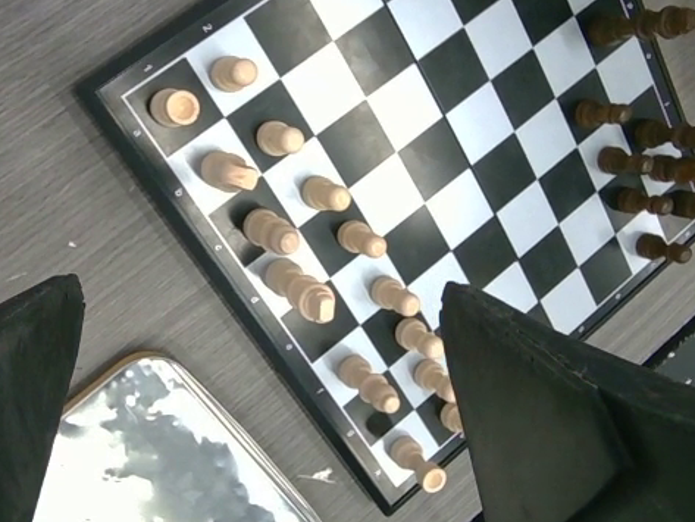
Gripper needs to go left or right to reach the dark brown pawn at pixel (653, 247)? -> right
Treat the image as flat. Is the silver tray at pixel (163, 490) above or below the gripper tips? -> below
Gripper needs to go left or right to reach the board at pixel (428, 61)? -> right
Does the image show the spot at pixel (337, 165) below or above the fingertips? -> above
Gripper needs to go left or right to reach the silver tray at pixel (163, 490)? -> left
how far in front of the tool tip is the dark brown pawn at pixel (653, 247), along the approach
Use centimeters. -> 14.2 centimeters
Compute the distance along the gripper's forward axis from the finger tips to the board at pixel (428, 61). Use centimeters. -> 17.7 centimeters
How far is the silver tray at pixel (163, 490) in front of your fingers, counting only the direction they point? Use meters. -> 0.017 meters
